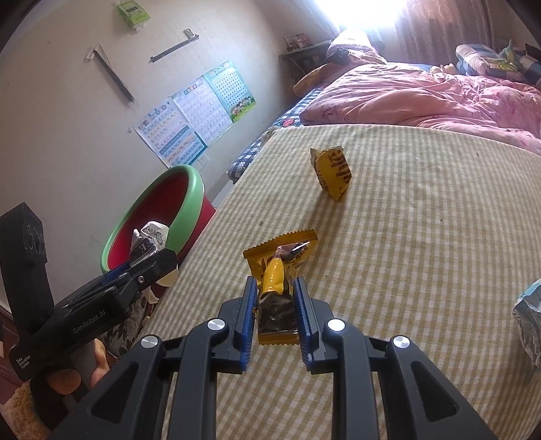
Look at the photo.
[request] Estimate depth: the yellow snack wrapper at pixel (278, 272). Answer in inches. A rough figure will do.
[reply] 5 inches
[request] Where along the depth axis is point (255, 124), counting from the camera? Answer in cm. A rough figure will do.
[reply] 216 centimetres
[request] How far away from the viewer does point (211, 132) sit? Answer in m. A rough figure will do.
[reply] 1.80 metres
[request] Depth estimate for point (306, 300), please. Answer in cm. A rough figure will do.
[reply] 9 centimetres
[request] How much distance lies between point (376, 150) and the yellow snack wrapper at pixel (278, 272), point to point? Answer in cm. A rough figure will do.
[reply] 25 centimetres
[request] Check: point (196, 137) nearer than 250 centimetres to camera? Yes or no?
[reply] yes
